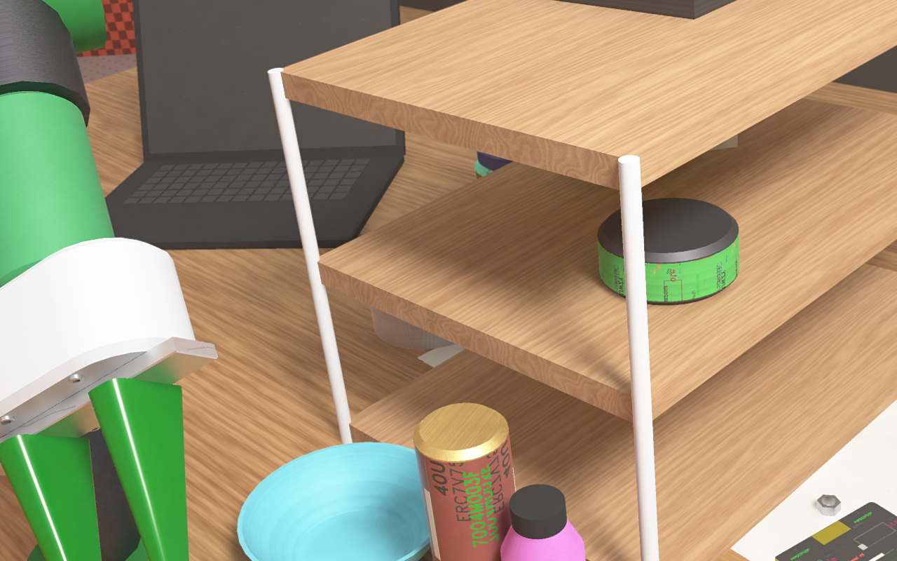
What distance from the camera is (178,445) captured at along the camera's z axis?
40.3 cm

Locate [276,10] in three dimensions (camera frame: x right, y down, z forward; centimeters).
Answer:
(-20.2, -31.6, 136.9)

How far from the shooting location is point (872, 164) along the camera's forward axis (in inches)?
32.86

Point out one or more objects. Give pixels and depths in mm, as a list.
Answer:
- nut (832, 506): 738 mm

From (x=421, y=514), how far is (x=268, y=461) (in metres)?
0.152

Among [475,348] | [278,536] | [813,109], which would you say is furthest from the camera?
[813,109]

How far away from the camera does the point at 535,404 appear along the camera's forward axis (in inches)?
33.83

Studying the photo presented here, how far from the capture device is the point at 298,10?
1.363 m

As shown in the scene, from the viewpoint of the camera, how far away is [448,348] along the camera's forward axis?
979mm

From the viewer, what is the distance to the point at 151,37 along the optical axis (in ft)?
4.632

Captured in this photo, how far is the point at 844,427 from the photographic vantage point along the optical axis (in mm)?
792

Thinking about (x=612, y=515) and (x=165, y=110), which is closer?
(x=612, y=515)

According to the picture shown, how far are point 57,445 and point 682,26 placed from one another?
469 millimetres

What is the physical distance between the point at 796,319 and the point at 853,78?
59.2cm

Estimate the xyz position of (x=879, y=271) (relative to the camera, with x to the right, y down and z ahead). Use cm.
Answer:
(35.8, -0.8, 97.2)

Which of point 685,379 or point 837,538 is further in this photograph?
point 837,538

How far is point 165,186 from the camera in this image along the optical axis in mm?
1350

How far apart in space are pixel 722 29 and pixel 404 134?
2.248 feet
